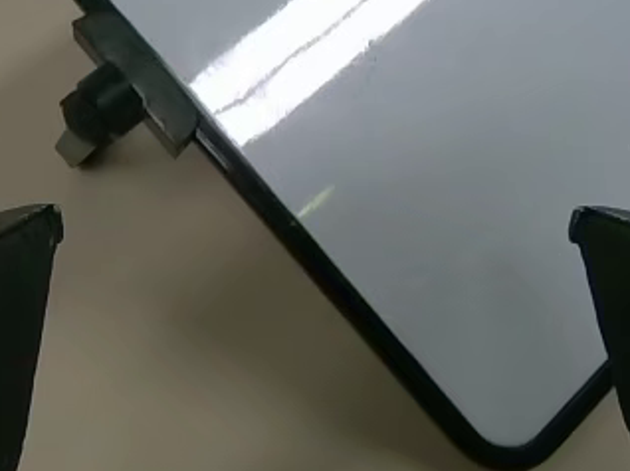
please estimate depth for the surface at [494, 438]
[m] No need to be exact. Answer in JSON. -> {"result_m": 0.16}
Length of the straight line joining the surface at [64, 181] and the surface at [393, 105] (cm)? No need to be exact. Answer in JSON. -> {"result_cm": 13}
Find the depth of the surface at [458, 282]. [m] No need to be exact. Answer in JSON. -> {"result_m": 0.16}
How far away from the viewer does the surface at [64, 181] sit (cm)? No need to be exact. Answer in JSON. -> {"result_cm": 25}
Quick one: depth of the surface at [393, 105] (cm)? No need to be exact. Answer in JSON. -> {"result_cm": 16}
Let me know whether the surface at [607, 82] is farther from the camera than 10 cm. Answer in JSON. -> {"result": true}
